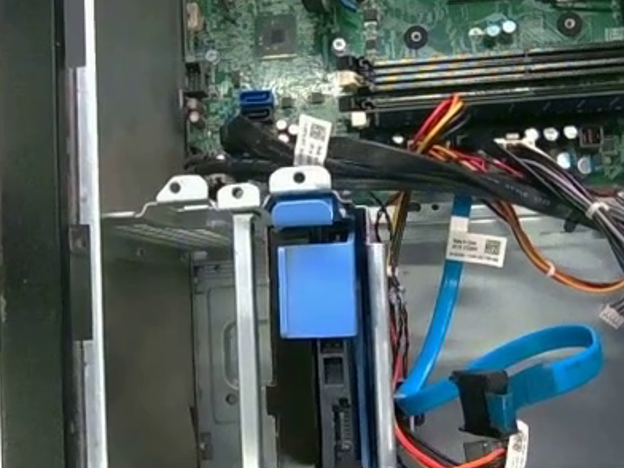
From this vantage point, how far off is point 150,35?
[1] 89 millimetres [2] 156 millimetres [3] 274 millimetres
Answer:
3
Tell me if point 129,368 is farther away than point 621,19.
[1] No [2] Yes
Answer:
1
I want to know how far point 129,368 is from point 347,81.
[1] 257 millimetres [2] 399 millimetres [3] 166 millimetres [4] 107 millimetres
Answer:
3
Estimate depth: point 263,409.
[1] 90 millimetres [2] 182 millimetres
Answer:
2
Is it point 80,74 or point 398,389 that's closer to the camera?
[1] point 398,389 [2] point 80,74
Answer:
2
Taking depth into account, what's the distance between point 398,389 and point 621,19?
[1] 211 millimetres [2] 999 millimetres [3] 2172 millimetres [4] 459 millimetres
Answer:
1
Is point 347,81 more distant from the camera than 700 millimetres?
[1] No [2] Yes
Answer:
1
